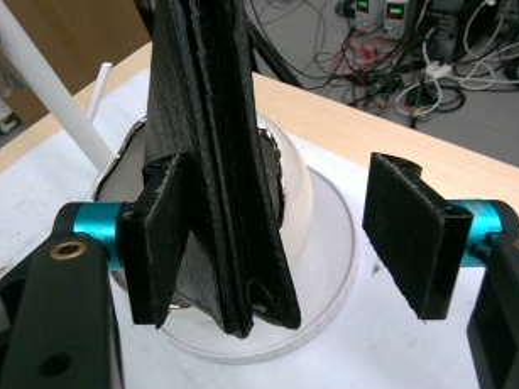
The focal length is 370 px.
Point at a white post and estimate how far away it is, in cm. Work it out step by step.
Position in the image: (21, 51)
Edges: (28, 86), (50, 67)
Size in pixels = √((50 - 28)² + (86 - 67)²) = 29 px
Real size ≈ 2.0 cm
Distance = focal length × real size / size in pixels = 370 × 2.0 / 29 = 25.5 cm
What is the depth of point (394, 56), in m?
1.376
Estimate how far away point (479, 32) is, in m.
1.272
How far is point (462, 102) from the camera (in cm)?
121.4
